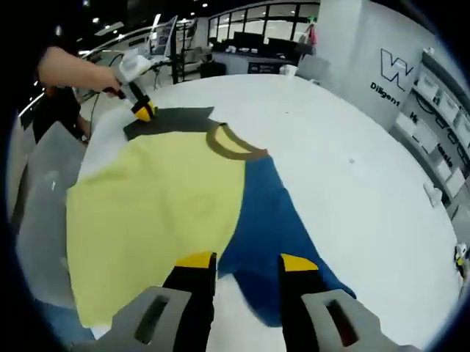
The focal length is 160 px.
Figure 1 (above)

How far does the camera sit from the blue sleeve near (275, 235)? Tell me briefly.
Roughly 0.185 metres from the viewpoint.
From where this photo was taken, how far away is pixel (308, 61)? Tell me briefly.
Roughly 1.611 metres.
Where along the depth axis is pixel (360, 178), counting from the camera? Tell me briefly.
0.272 metres or so.
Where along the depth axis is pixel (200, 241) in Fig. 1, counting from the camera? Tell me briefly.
0.176 metres.
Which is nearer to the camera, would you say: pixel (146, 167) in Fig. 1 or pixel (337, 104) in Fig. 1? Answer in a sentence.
Pixel (146, 167) in Fig. 1 is in front.
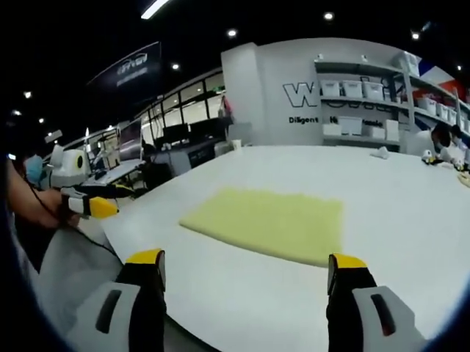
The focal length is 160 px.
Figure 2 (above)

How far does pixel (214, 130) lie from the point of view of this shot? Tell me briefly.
Roughly 2.992 metres from the viewpoint.
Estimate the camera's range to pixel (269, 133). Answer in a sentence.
It's roughly 2.720 metres from the lens.
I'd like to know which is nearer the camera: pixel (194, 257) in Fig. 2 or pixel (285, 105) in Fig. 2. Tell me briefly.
pixel (194, 257) in Fig. 2
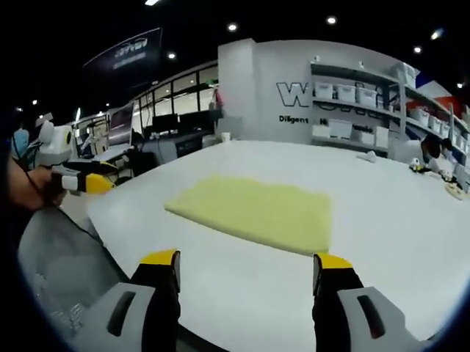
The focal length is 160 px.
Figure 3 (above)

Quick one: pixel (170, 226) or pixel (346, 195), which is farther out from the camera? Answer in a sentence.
I'd go with pixel (346, 195).
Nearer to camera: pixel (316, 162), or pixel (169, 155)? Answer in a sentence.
Pixel (316, 162) is the nearer one.
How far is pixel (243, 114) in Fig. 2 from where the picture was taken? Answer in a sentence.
The depth is 2.618 metres.
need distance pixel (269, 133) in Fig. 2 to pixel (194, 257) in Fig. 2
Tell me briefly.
approx 2.734 metres
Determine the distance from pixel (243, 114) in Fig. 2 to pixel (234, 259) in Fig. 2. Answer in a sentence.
I get 2.749 metres.
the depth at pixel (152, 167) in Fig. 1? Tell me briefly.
About 0.245 metres from the camera.
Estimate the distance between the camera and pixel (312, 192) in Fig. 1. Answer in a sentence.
It's roughly 0.239 metres from the lens.
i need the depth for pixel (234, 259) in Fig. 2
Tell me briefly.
Close to 0.251 metres.
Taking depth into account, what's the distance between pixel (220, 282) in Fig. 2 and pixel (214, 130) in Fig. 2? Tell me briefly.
Straight line: 3.102 metres.
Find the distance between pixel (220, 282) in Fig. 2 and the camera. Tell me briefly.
0.207 metres.
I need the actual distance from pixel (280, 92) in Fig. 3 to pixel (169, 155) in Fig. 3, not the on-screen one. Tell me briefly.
Approximately 2.169 metres.
